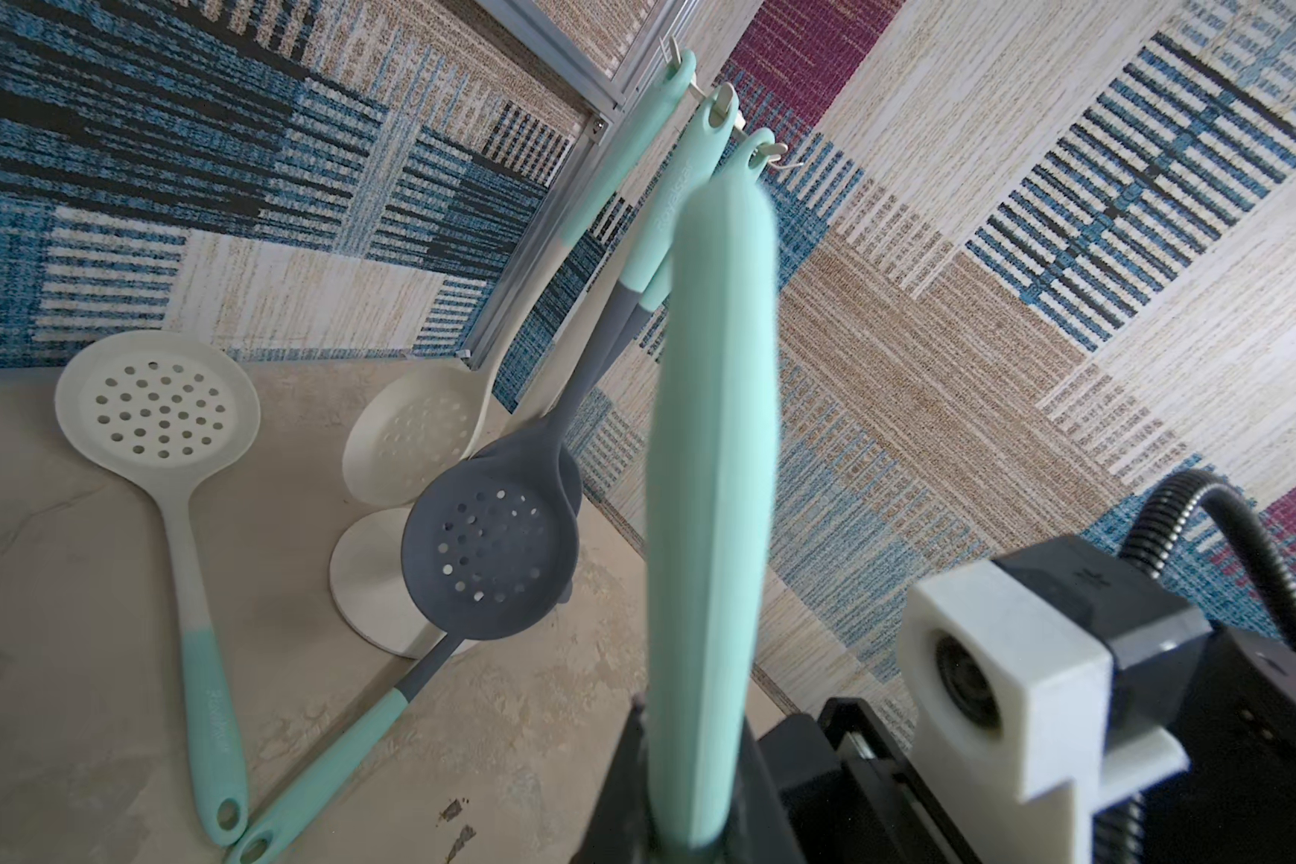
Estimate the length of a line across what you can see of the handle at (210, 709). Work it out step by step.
Physical span ≈ 20.6 cm
Endpoints: (186, 498), (226, 845)
Span in the image = sqrt((226 - 186)^2 + (845 - 498)^2) = 349 px
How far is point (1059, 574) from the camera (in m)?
0.11
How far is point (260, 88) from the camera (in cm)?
36.7
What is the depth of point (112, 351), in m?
0.34
